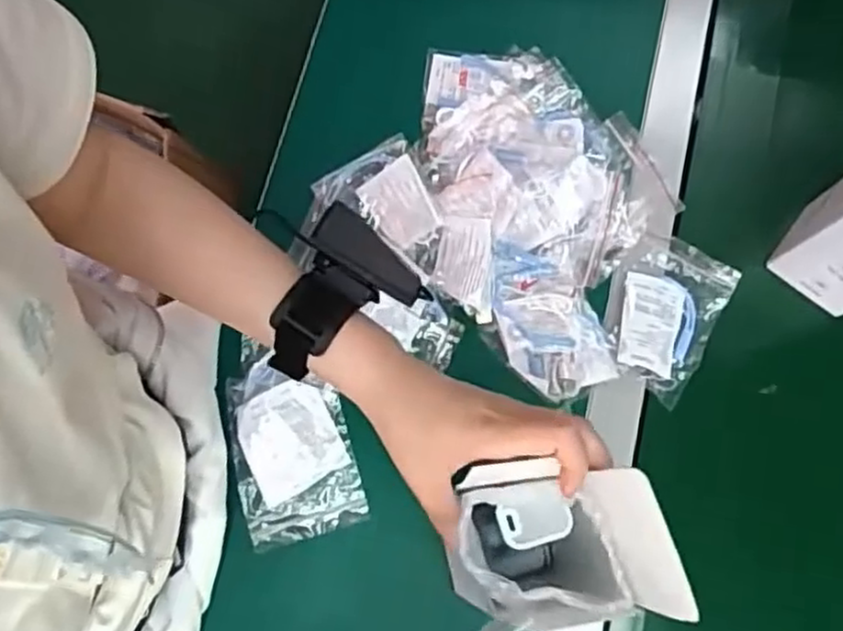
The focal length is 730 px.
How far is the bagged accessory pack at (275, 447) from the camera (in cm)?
55.0
